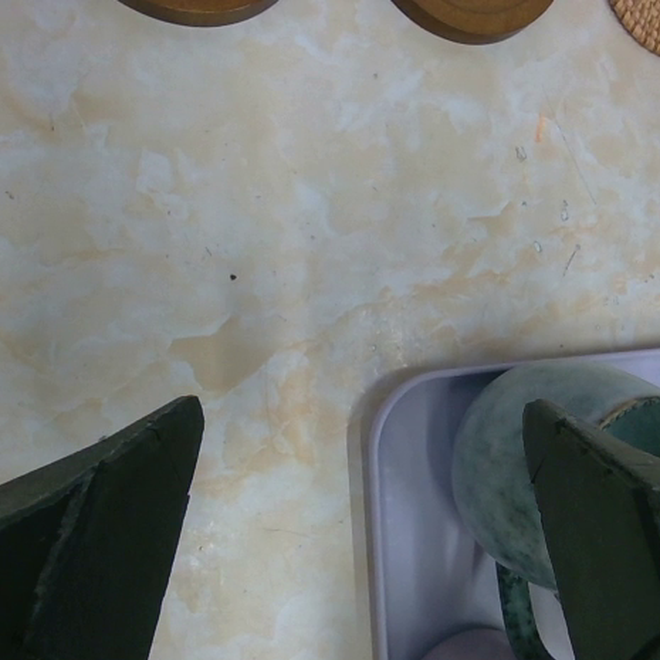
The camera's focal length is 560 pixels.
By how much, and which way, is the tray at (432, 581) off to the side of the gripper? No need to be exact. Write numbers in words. three centimetres to the right
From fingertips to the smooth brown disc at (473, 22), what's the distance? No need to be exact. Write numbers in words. twenty-one centimetres
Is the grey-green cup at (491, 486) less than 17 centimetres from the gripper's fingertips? yes
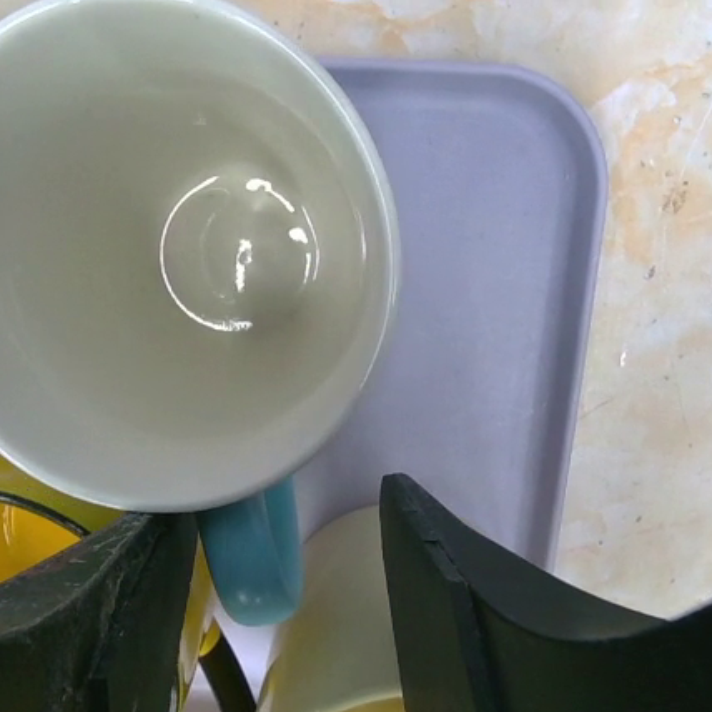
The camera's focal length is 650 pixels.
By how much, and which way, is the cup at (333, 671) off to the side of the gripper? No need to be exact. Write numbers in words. one centimetre to the right
